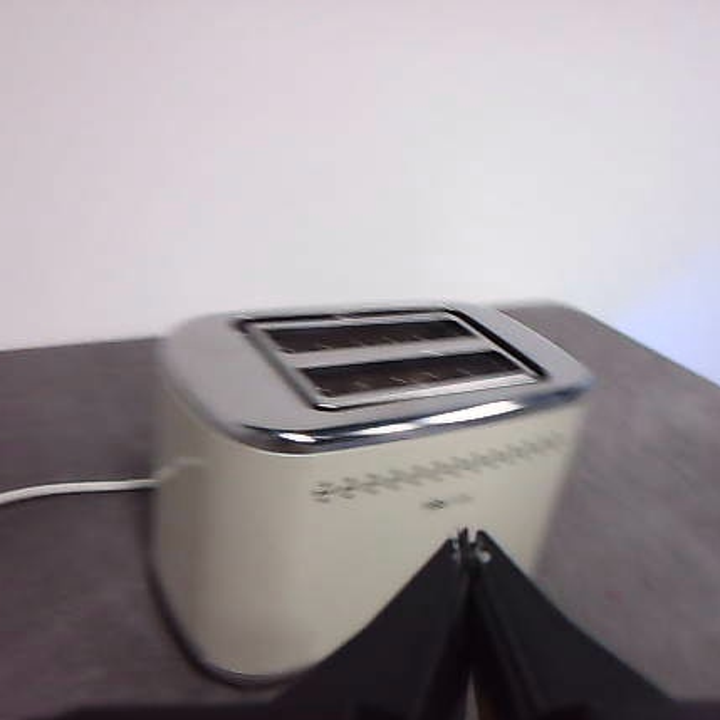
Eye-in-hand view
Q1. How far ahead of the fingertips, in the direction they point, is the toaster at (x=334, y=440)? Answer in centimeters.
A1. 22.2 cm

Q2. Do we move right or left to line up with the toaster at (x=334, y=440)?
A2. left

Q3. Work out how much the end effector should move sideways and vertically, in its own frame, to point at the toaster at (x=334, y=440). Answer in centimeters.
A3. 6.5 cm left, 7.3 cm down

